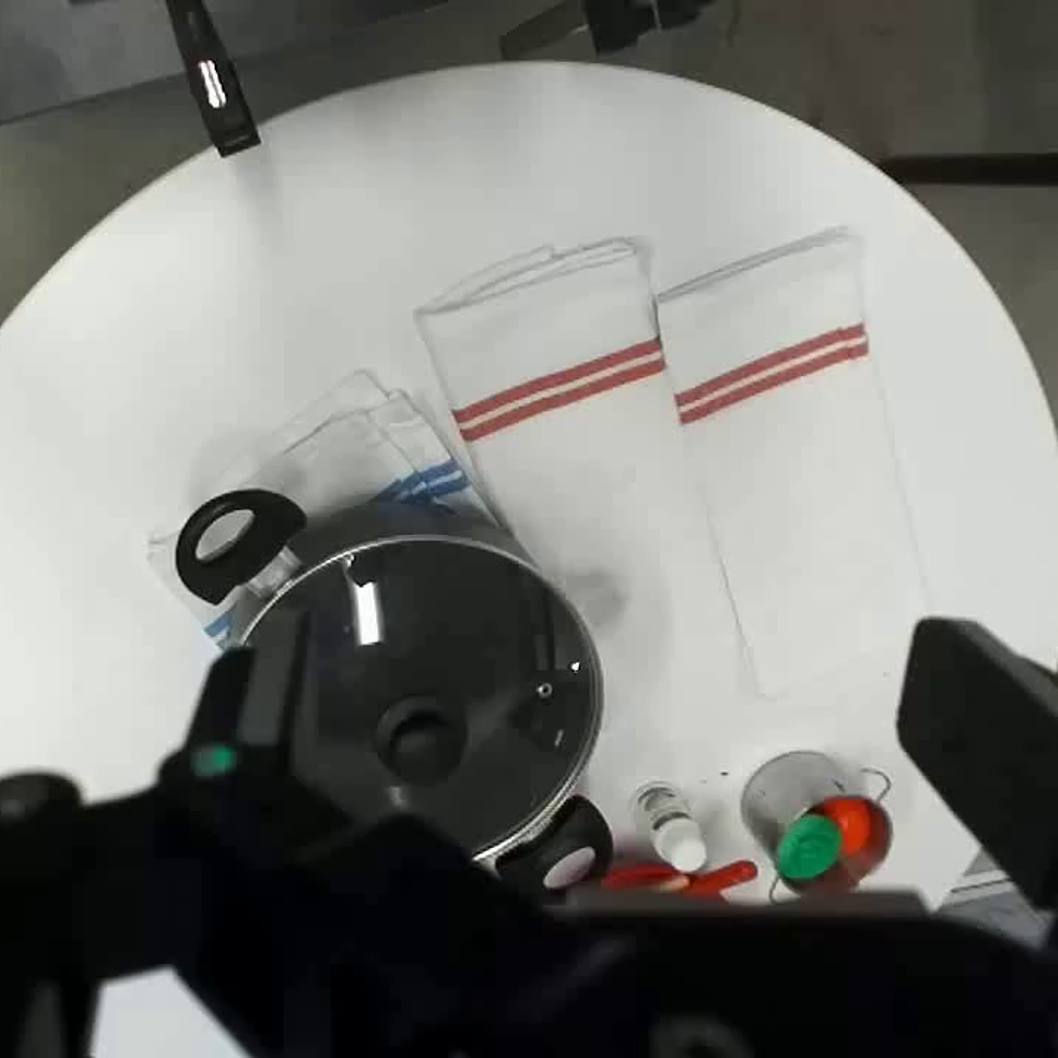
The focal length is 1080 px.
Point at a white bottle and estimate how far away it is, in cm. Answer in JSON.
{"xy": [666, 817], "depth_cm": 84.9}
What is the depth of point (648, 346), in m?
0.740
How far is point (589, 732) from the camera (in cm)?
72.5
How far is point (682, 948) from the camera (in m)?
0.090
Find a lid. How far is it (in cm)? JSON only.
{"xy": [443, 729], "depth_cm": 65.0}
